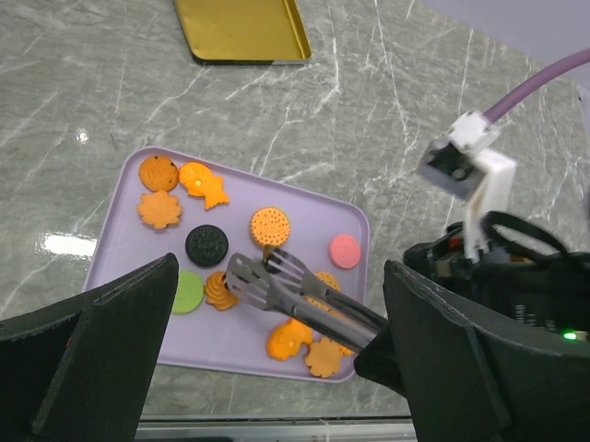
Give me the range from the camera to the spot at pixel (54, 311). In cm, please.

It's about 8.8cm away.

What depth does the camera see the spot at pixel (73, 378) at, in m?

Approximately 0.080m.

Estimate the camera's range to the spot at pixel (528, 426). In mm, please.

About 62mm from the camera.

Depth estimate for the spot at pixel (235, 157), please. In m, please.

It's roughly 0.446m from the lens.

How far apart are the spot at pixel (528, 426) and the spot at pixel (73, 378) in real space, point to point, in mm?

Somewhere around 92mm.

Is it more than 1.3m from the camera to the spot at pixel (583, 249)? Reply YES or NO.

NO

